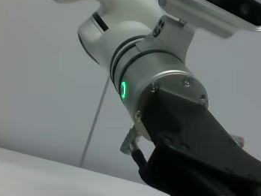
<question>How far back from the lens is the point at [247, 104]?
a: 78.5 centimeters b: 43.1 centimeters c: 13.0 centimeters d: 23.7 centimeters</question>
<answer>a: 78.5 centimeters</answer>
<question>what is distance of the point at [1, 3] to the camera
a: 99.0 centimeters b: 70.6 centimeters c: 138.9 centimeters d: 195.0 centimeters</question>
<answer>b: 70.6 centimeters</answer>
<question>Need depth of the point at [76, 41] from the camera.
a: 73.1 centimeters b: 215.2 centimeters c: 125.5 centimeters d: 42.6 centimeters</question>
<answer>a: 73.1 centimeters</answer>
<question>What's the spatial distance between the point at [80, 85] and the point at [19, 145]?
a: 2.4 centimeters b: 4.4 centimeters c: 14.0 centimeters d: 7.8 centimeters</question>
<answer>c: 14.0 centimeters</answer>
